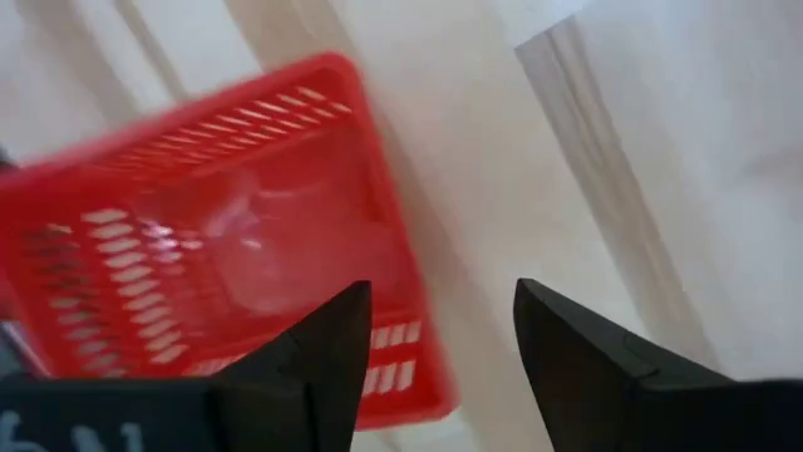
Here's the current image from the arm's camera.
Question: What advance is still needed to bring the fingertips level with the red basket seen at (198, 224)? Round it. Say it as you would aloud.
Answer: ten centimetres

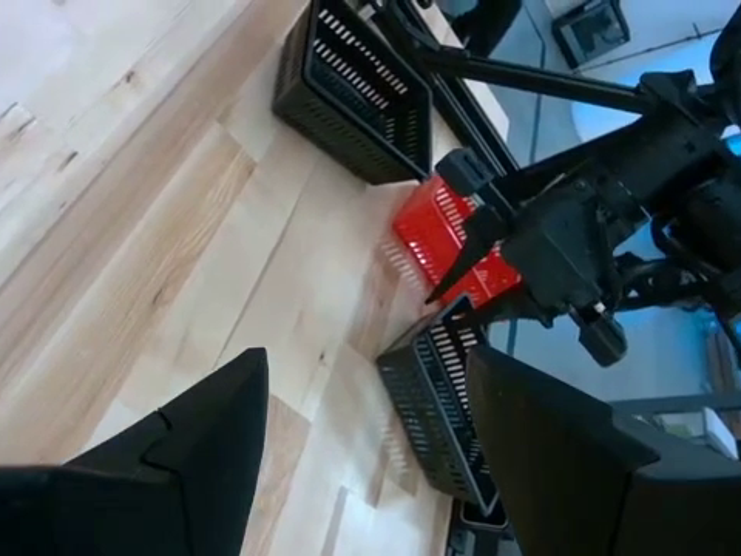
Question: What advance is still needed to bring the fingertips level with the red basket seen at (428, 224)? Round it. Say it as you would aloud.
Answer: thirty-eight centimetres

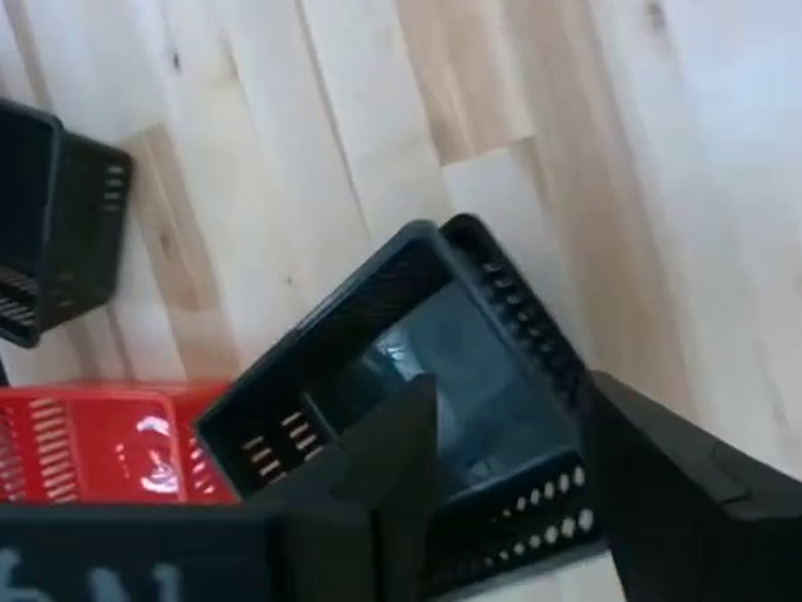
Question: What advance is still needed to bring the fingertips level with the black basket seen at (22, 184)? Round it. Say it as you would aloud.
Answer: twenty-three centimetres

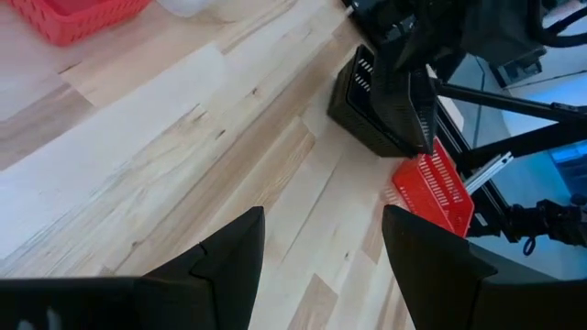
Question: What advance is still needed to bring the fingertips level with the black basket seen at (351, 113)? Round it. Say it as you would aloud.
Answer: thirty-two centimetres

